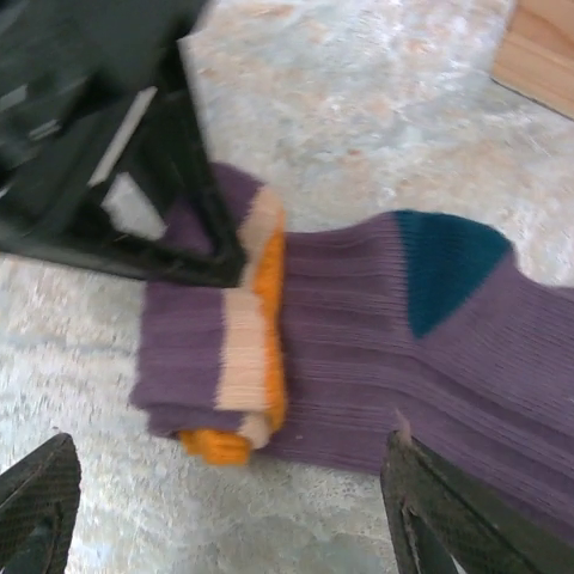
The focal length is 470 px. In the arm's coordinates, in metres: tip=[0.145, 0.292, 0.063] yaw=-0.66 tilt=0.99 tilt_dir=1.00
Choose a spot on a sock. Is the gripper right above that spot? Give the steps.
Sock: at (411, 316)
Where the gripper would land: (256, 493)
Gap right in the image ≈ 0.052 m
Gap up in the image ≈ 0.049 m
Image right, in the arm's axes = (cos(yaw), sin(yaw)) = (cos(-0.66), sin(-0.66)) = (0.790, -0.613)
Image up, in the arm's axes = (-sin(yaw), cos(yaw)) = (0.613, 0.790)
Move = gap right · image right + gap up · image up = 0.052 · (0.790, -0.613) + 0.049 · (0.613, 0.790) = (0.071, 0.007) m
Goal = tip + move = (0.145, 0.292) + (0.071, 0.007) = (0.216, 0.299) m
Length of the move = √(0.071² + 0.007²) = 0.071 m
Lined up (within 0.02 m)? 0.071 ≥ 0.02, so no
